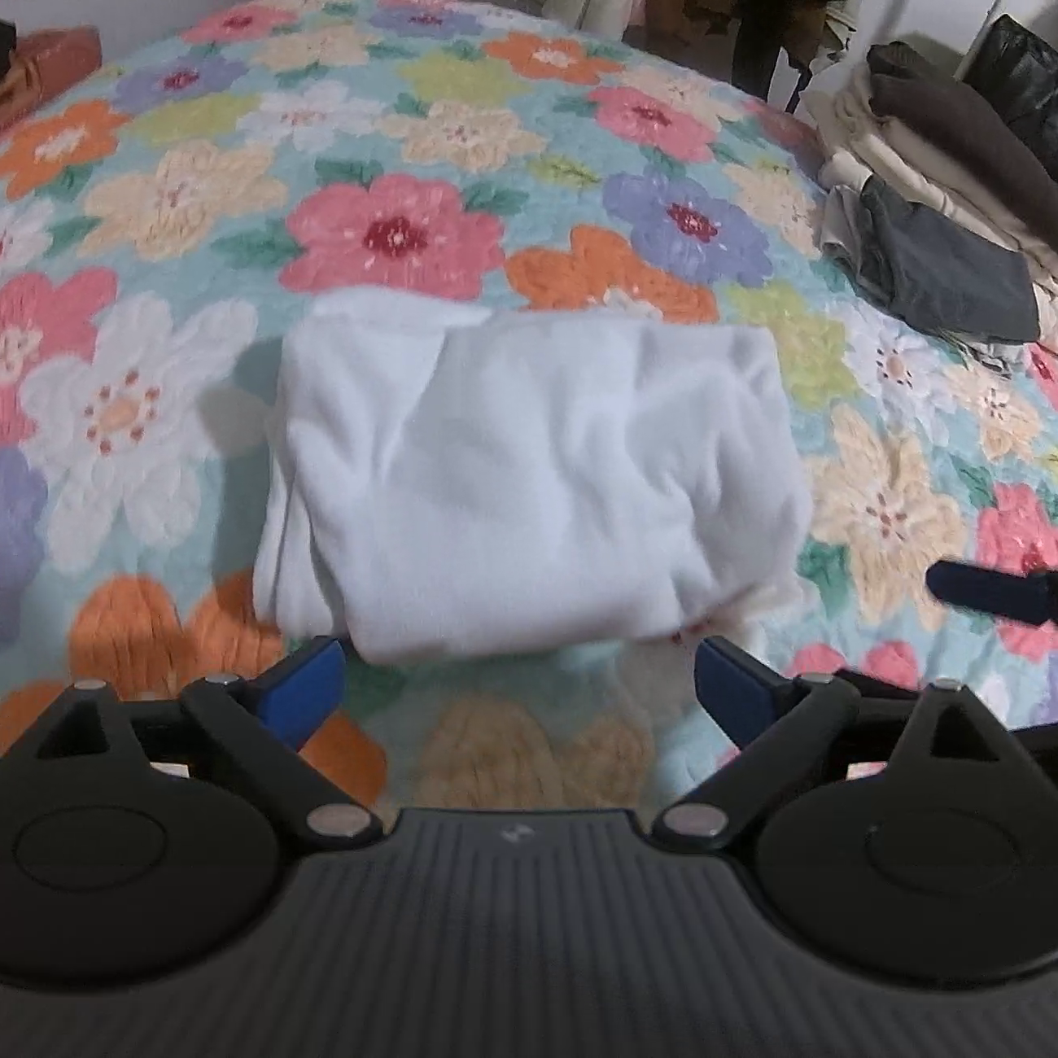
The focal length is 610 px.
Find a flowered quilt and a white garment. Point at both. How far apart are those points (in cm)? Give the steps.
Flowered quilt: pixel (74, 321), depth: about 30.9 cm
White garment: pixel (481, 483), depth: about 24.4 cm
Gap in the image plane: about 29.9 cm
Depth gap = 30.9 - 24.4 = 6.5 cm
Straight-line distance = sqrt(gap in the image plane^2 + depth gap^2) = sqrt(29.9^2 + 6.5^2) = 30.6 cm
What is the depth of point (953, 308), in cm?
45.7
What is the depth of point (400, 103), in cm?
49.4
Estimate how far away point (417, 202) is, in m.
0.41
